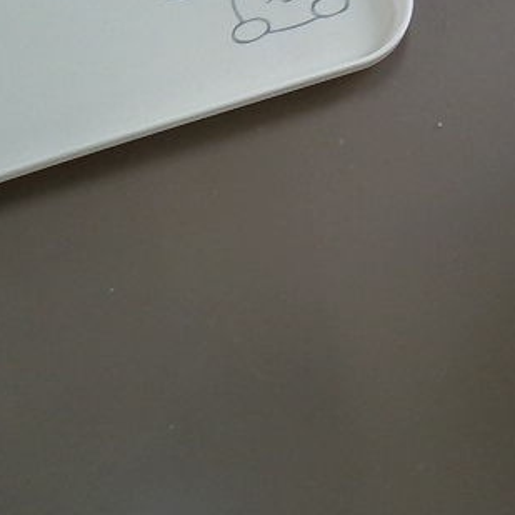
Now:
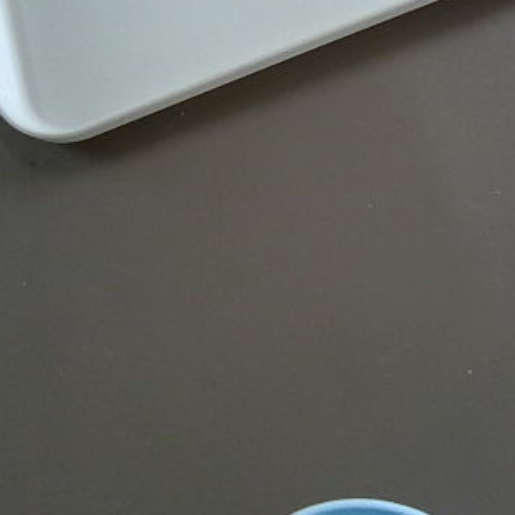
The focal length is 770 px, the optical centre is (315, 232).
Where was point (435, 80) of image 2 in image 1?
[172, 191]
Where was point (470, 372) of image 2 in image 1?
[168, 430]
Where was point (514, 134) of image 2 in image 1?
[225, 241]
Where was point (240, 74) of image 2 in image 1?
[17, 174]
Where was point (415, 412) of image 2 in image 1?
[124, 459]
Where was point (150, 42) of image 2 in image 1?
out of view
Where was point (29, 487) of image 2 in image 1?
out of view
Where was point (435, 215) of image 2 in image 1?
[158, 304]
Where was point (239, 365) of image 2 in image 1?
out of view
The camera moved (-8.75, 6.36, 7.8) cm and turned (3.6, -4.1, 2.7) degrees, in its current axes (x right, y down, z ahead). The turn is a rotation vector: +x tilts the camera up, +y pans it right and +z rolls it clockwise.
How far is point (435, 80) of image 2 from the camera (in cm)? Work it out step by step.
Match in image 1: (172, 191)
Lens distortion: small
Without the rotation = (172, 191) rotated by (-3.6, 4.1, -2.7) degrees = (228, 245)
Shift in x = 228 - 435 = -207 px
Pixels from centre = 228 - 315 = -87 px
Depth = (focal length · move right - pixels from centre · move ahead) / shift = (770 · (-8.75) - (-87) · 7.8) / (-207) = (-6737.5 - (-678.6)) / (-207) = -6058.9 / (-207) = 29.3 cm
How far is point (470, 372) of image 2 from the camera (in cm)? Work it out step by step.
Match in image 1: (168, 430)
Lens distortion: small
Without the rotation = (168, 430) rotated by (-3.6, 4.1, -2.7) degrees = (233, 486)
Shift in x = 233 - 470 = -237 px
Pixels from centre = 233 - 315 = -82 px
Depth = (focal length · move right - pixels from centre · move ahead) / shift = (770 · (-8.75) - (-82) · 7.8) / (-237) = (-6737.5 - (-639.6)) / (-237) = -6097.9 / (-237) = 25.7 cm
